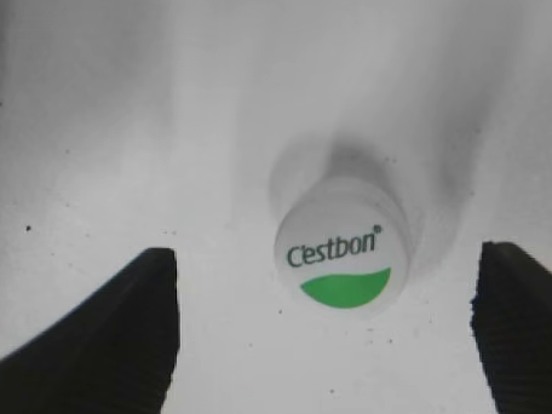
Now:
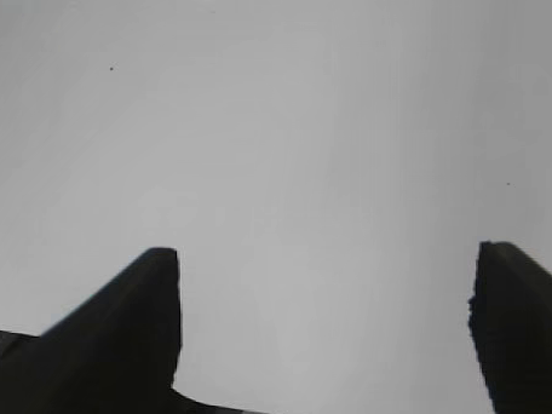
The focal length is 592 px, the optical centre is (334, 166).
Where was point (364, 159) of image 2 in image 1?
out of view
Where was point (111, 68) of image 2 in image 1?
hidden
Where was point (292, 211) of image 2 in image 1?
out of view
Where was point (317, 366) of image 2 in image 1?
out of view
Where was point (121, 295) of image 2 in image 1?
on the gripper
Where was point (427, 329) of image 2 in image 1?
out of view
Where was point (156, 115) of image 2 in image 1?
out of view
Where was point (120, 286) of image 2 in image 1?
on the gripper
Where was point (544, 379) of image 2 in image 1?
on the gripper
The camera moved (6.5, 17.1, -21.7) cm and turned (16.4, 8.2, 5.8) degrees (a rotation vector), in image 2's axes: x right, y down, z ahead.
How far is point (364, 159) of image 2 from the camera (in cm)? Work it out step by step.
In image 1: out of view, so can't triangulate
Depth ~ 34.4 cm
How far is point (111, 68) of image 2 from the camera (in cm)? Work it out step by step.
In image 1: hidden, so can't triangulate
Depth ~ 35.2 cm
